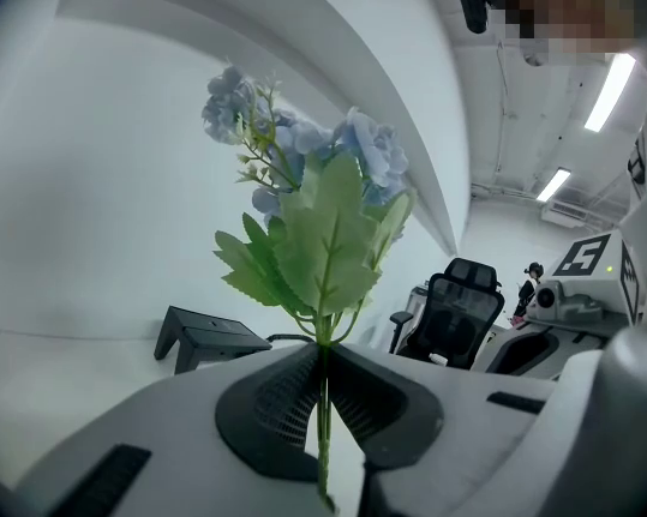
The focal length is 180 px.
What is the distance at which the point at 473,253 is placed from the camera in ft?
11.011

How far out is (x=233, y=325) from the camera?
14.43 inches

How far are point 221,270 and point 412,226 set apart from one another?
1.149 m

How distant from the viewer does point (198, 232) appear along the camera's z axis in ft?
1.003

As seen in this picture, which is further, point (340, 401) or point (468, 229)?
point (468, 229)

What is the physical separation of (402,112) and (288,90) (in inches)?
13.43

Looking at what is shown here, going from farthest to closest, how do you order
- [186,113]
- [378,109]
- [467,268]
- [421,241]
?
[421,241] → [467,268] → [378,109] → [186,113]

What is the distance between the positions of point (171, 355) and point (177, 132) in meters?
0.405

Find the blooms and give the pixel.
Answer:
(300, 145)

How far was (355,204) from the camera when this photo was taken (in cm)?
9.3

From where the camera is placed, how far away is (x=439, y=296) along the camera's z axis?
1149 mm

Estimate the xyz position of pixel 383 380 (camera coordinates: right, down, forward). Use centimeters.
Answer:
(2.4, 5.0, 6.4)

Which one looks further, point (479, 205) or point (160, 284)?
point (479, 205)

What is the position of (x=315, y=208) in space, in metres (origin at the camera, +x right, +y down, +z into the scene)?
(-0.004, -0.026, 0.091)

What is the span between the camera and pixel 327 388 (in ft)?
0.326

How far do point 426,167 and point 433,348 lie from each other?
116.5 centimetres

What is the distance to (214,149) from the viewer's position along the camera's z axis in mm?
279

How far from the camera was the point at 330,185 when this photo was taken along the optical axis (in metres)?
0.091
